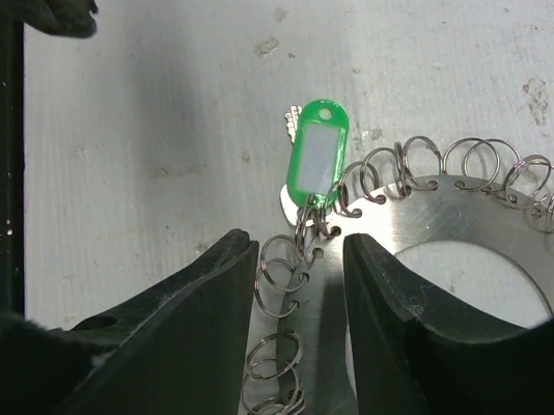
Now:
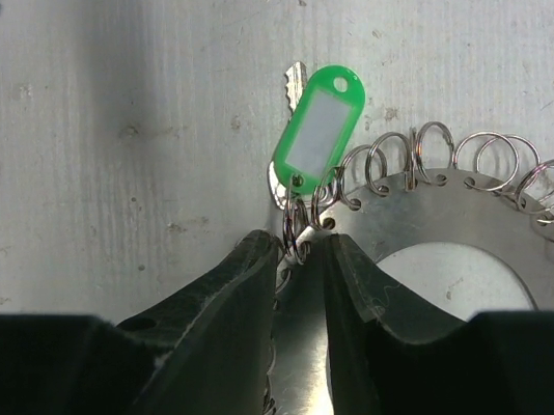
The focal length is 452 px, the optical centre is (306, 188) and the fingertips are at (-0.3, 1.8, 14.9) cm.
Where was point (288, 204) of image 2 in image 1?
[299, 218]
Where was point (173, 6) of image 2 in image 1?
[190, 72]
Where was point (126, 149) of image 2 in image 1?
[159, 188]
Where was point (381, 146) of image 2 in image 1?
[371, 161]
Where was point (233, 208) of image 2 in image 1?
[250, 226]
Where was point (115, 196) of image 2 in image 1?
[153, 226]
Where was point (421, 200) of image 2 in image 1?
[417, 205]
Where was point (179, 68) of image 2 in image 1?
[198, 119]
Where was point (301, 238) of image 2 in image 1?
[312, 245]
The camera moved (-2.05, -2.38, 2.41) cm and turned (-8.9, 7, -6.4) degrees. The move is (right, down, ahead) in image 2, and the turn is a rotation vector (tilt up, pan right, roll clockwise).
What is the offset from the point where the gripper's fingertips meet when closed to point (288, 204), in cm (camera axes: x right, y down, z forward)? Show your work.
Same point in image 1: (299, 218)
Lens distortion: small
Without the rotation = (299, 218) rotated by (8.9, -7, 6.4) degrees = (244, 144)
Shift in y = 144 - 204 = -60 px
Pixels from centre = 144 - 188 = -44 px
Depth = (focal length * move down - pixels from centre * move ahead) / shift = (452 * (-2.38) - (-44) * 2.41) / (-60) = (-1075.76 - (-106.04)) / (-60) = -969.72 / (-60) = 16.2 cm
Right of the camera = (x - centre x) * depth / focal length = (288 - 306) * 16.2 / 452 = -0.6 cm
Down from the camera = (y - centre y) * depth / focal length = (204 - 188) * 16.2 / 452 = 0.6 cm
From the fingertips = (right, down, depth) - fingertips = (-0.6, 0.6, 16.2) - (-0.3, 1.8, 14.9) = (-0.3, -1.2, 1.3) cm
Between the fingers? no
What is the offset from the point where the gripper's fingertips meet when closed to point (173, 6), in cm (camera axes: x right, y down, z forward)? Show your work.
Same point in image 1: (190, 72)
Lens distortion: small
Without the rotation = (190, 72) rotated by (8.9, -7, 6.4) degrees = (140, -30)
Shift in y = -30 - 6 = -36 px
Pixels from centre = -30 - 188 = -218 px
Depth = (focal length * move down - pixels from centre * move ahead) / shift = (452 * (-2.38) - (-218) * 2.41) / (-36) = (-1075.76 - (-525.38)) / (-36) = -550.38 / (-36) = 15.3 cm
Right of the camera = (x - centre x) * depth / focal length = (173 - 306) * 15.3 / 452 = -4.5 cm
Down from the camera = (y - centre y) * depth / focal length = (6 - 188) * 15.3 / 452 = -6.2 cm
From the fingertips = (right, down, depth) - fingertips = (-4.5, -6.2, 15.3) - (-0.3, 1.8, 14.9) = (-4.2, -8.0, 0.4) cm
Between the fingers? no
